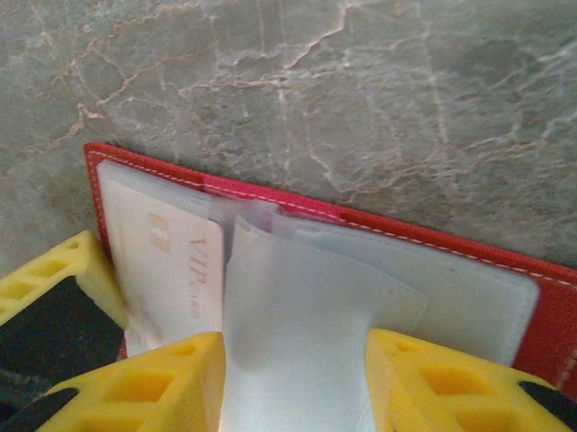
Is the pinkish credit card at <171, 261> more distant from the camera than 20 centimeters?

No

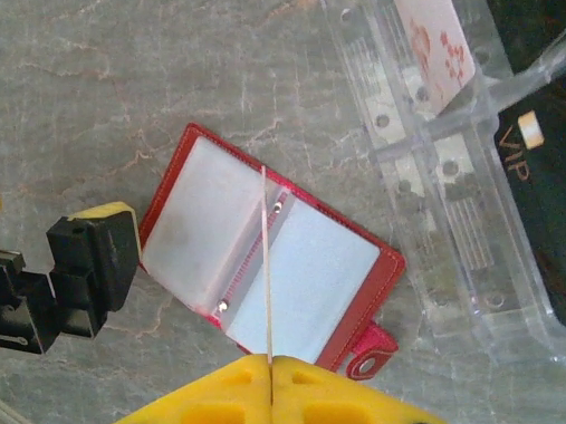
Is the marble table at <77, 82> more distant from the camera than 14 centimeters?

Yes

